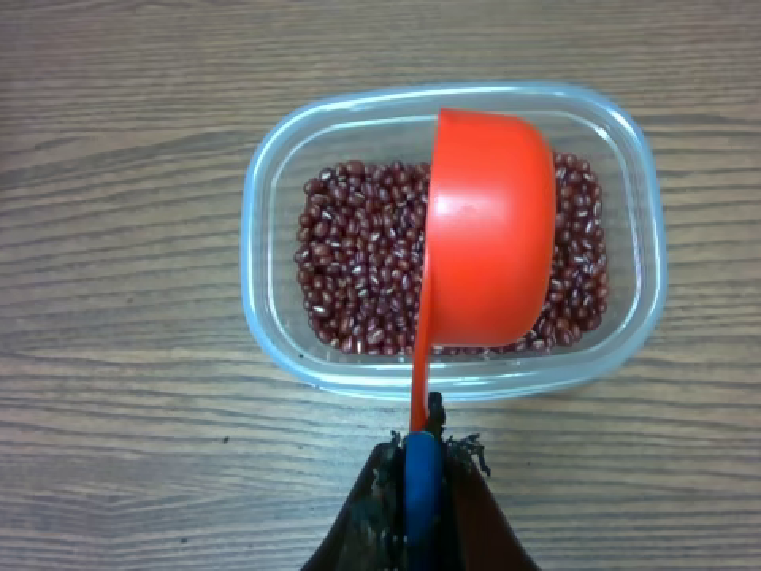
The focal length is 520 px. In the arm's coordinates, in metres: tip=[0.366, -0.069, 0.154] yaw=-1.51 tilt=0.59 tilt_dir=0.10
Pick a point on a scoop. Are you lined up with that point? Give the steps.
Scoop: pixel (492, 206)
Spot straight below the gripper: (446, 405)
Error right in the image ≈ 0.011 m
Error up in the image ≈ 0.051 m
Image right, in the arm's axes = (cos(yaw), sin(yaw)) = (cos(-1.51), sin(-1.51)) = (0.061, -0.998)
Image up, in the arm's axes = (-sin(yaw), cos(yaw)) = (0.998, 0.061)
Move = error right × image right + error up × image up = 0.011 × (0.061, -0.998) + 0.051 × (0.998, 0.061) = (0.052, -0.008) m
New position = tip + move = (0.366, -0.069) + (0.052, -0.008) = (0.418, -0.077) m
Distance to move = √(0.052² + (-0.008)²) = 0.053 m
Lined up (within 0.02 m)? 0.053 ≥ 0.02, so no
